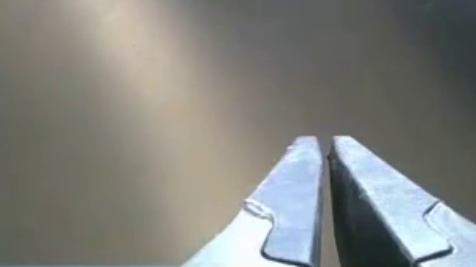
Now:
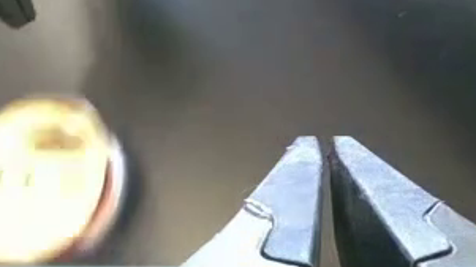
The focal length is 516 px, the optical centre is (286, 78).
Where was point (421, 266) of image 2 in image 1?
on the gripper
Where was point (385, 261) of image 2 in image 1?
on the gripper
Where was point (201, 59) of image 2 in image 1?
[246, 29]
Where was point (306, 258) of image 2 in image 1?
on the gripper
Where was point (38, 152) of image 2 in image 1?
moved
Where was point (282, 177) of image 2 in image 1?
on the gripper
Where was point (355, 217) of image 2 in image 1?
on the gripper
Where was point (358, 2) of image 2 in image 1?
out of view
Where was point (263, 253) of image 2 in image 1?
on the gripper
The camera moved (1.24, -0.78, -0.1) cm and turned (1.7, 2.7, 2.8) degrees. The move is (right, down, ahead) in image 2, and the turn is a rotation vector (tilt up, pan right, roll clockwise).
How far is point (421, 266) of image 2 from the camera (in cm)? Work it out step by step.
Match in image 1: it moves with the camera, so can't triangulate
Depth by eye ≈ 5.9 cm
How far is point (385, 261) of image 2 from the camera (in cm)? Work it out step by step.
Match in image 1: it moves with the camera, so can't triangulate
Depth by eye ≈ 7.0 cm
